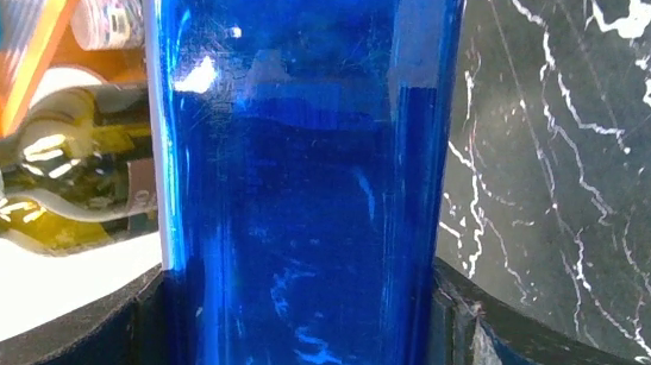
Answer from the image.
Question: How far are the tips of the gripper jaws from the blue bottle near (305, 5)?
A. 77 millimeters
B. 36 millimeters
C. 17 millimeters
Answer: A

